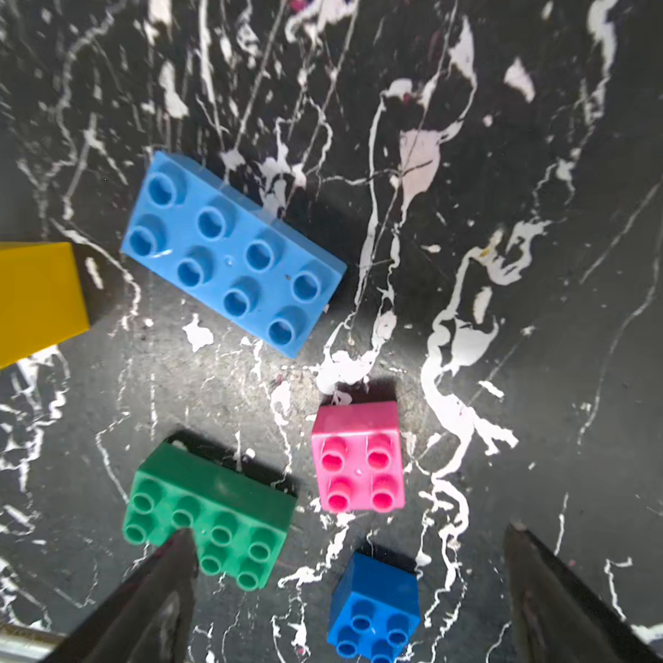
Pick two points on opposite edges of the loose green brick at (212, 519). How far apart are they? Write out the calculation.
True size ~ 6.2 cm
Edges: (132, 486), (281, 548)
Apparent size = sqrt((281 - 132)**2 + (548 - 486)**2) = 161 px
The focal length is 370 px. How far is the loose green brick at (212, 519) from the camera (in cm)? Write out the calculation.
Distance from the camera = focal length * true size / apparent size = 370 * 6.2 / 161 = 14.2 cm
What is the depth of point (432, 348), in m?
0.138
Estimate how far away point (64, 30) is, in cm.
11.6
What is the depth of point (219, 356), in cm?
14.6
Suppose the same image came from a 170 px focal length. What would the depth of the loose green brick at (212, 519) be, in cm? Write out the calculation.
Distance from the camera = focal length * true size / apparent size = 170 * 6.2 / 161 = 6.5 cm
